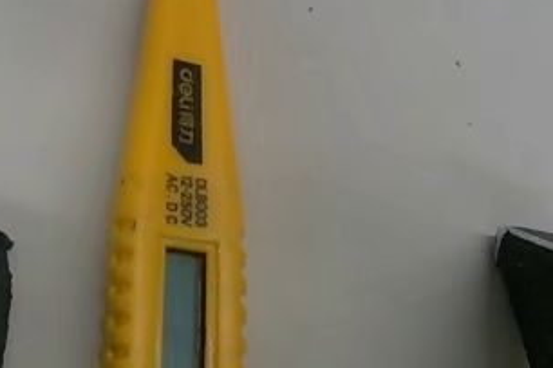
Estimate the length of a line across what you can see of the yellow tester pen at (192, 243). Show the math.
True span: about 1.6 cm
Edges: (111, 243), (241, 243)
Span in the image = 241 - 111 = 130 px
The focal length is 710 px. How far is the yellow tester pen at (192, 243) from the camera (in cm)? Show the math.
Distance from the camera = focal length * true span / span in the image = 710 * 1.6 / 130 = 8.7 cm
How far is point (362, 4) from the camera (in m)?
0.117
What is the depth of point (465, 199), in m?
0.109
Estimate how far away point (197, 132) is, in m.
0.092
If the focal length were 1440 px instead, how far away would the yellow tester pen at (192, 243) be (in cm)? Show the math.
Distance from the camera = focal length * true span / span in the image = 1440 * 1.6 / 130 = 17.7 cm
